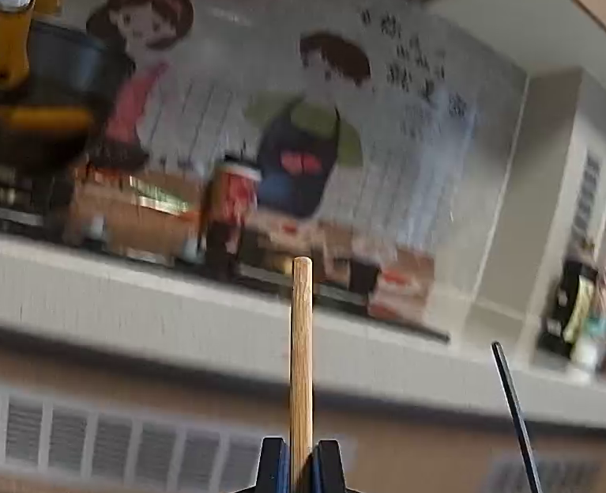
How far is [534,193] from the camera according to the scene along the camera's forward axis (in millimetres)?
1050

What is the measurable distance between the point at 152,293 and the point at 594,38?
101.3 cm

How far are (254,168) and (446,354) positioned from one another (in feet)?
1.77

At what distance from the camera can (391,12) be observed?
995 mm

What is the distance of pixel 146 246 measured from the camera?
871 mm

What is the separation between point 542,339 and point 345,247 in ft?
1.56

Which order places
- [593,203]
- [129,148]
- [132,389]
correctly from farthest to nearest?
[593,203] > [129,148] > [132,389]

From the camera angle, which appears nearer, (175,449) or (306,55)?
(175,449)

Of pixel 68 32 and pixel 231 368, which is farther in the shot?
pixel 68 32

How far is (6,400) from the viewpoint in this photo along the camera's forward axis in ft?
1.01

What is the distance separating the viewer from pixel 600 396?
0.51 meters

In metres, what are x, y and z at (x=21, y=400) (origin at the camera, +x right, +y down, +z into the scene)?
(-0.216, 0.110, 0.313)

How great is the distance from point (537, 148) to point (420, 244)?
1.276 ft

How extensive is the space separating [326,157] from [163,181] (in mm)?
328

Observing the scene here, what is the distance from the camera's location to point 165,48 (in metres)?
0.85

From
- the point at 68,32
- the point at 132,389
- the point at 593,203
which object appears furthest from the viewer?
the point at 593,203

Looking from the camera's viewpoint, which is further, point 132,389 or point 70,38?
point 70,38

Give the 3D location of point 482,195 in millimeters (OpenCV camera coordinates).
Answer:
(434, -135, 1127)

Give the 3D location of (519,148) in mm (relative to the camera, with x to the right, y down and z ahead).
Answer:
(541, -262, 1130)

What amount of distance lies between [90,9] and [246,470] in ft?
2.76

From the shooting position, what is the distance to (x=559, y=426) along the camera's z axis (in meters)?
0.53

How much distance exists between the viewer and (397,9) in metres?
1.00

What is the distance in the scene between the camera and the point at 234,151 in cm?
91.4
